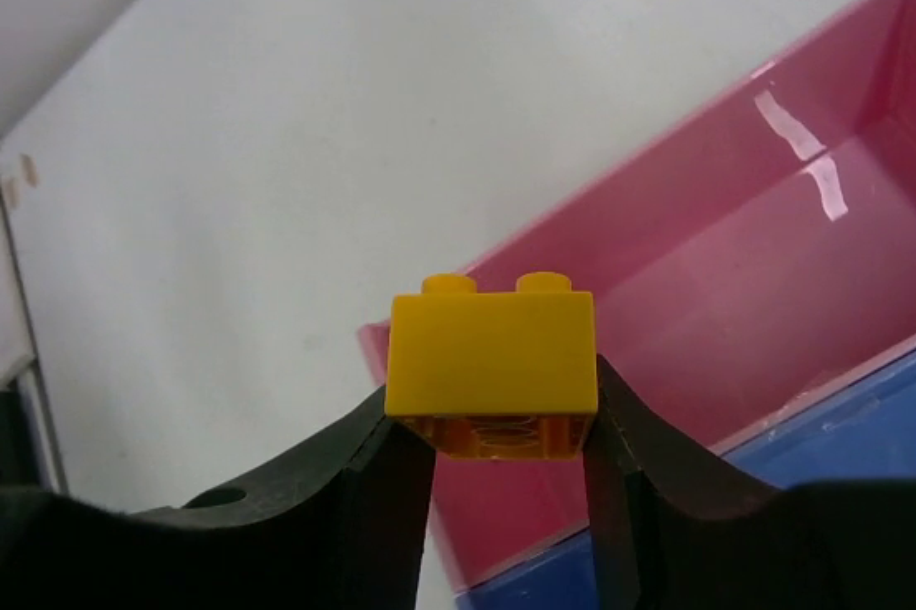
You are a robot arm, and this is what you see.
Is the pink bin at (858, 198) leftwards compared to the claw? Reply YES or NO.
Answer:
NO.
